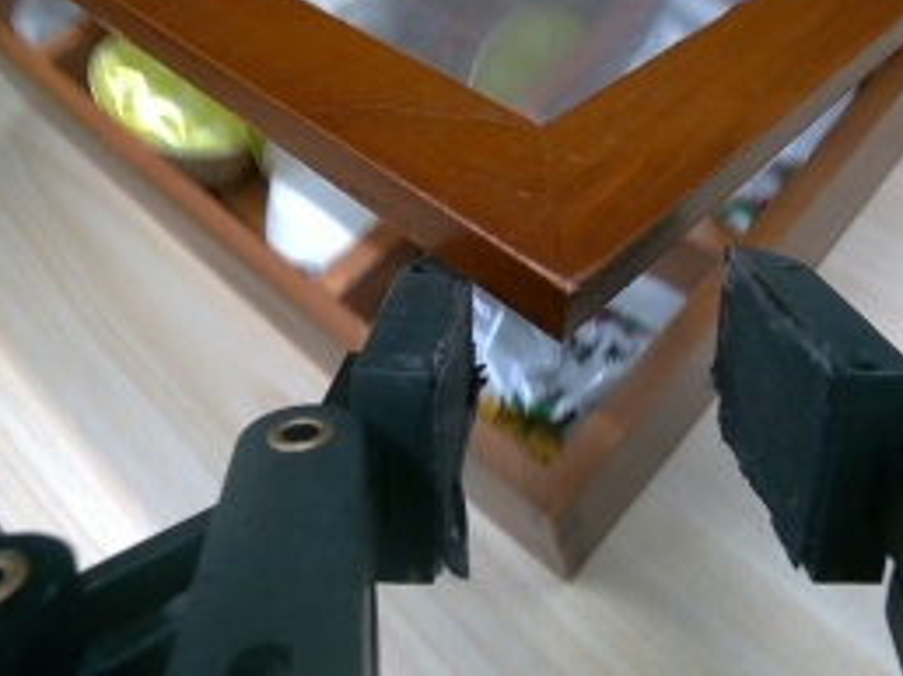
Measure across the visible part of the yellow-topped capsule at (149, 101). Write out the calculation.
Physical size ≈ 5.4 cm
Endpoints: (89, 59), (247, 169)
Apparent size = √((247 − 89)² + (169 − 59)²) = 193 px
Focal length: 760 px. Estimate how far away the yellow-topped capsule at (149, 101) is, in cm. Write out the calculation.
Depth = focal length × physical size / apparent size = 760 × 5.4 / 193 = 21.3 cm
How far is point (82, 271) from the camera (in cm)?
23.0
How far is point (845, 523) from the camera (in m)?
0.07
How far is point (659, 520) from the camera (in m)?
0.17
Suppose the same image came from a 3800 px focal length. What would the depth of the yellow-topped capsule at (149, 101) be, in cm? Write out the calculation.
Depth = focal length × physical size / apparent size = 3800 × 5.4 / 193 = 106.3 cm
